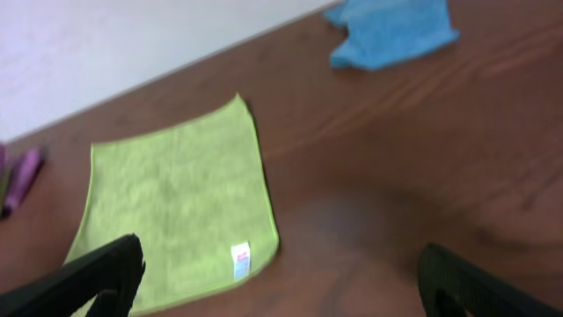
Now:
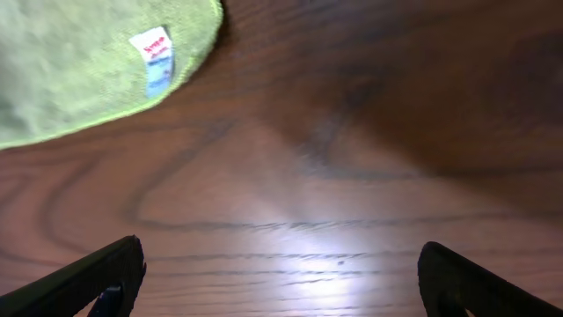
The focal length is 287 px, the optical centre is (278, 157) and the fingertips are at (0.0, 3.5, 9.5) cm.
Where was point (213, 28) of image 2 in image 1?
[273, 246]
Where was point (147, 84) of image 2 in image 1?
[233, 272]
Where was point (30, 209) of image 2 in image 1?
out of view
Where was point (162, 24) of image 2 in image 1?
[247, 240]
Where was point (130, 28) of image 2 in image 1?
[228, 244]
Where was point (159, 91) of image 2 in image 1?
[241, 276]
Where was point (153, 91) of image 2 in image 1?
[237, 276]
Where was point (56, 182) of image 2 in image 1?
out of view
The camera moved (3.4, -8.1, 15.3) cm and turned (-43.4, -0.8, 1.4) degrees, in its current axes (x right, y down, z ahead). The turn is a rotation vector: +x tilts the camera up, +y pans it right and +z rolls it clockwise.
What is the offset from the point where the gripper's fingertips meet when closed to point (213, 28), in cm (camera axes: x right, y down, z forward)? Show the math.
In image 1: (273, 246)
Lens distortion: small
Corrected for the turn = (273, 246) rotated by (43.4, 0.8, -1.4) degrees = (276, 16)
Disparity in x = 276 − 213 = 63 px
Pixels from centre = 276 − 278 = -2 px
Depth = (focal length × move right − pixels from centre × move ahead) / disparity = (287 × 3.4 − (-2) × 15.3) / 63 = (975.8 − (-30.6)) / 63 = 1006.4 / 63 = 16.0 cm
Right of the camera = (x − centre x) × depth / focal length = (213 − 278) × 16.0 / 287 = -3.6 cm
Down from the camera = (y − centre y) × depth / focal length = (28 − 157) × 16.0 / 287 = -7.2 cm
From the fingertips = (right, down, depth) − fingertips = (-3.6, -7.2, 16.0) − (0.0, 3.5, 9.5) = (-3.6, -10.7, 6.5) cm
Would closing now pinch that exact spot? no
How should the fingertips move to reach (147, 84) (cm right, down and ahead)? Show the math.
In image 1: (233, 272)
Lens distortion: small
Corrected for the turn = (233, 272) rotated by (43.4, 0.8, -1.4) degrees = (237, 45)
Disparity in x = 237 − 147 = 90 px
Pixels from centre = 237 − 278 = -41 px
Depth = (focal length × move right − pixels from centre × move ahead) / disparity = (287 × 3.4 − (-41) × 15.3) / 90 = (975.8 − (-627.3)) / 90 = 1603.1 / 90 = 17.8 cm
Right of the camera = (x − centre x) × depth / focal length = (147 − 278) × 17.8 / 287 = -8.1 cm
Down from the camera = (y − centre y) × depth / focal length = (84 − 157) × 17.8 / 287 = -4.5 cm
From the fingertips = (right, down, depth) − fingertips = (-8.1, -4.5, 17.8) − (0.0, 3.5, 9.5) = (-8.1, -8.0, 8.3) cm
Would closing now pinch that exact spot? no
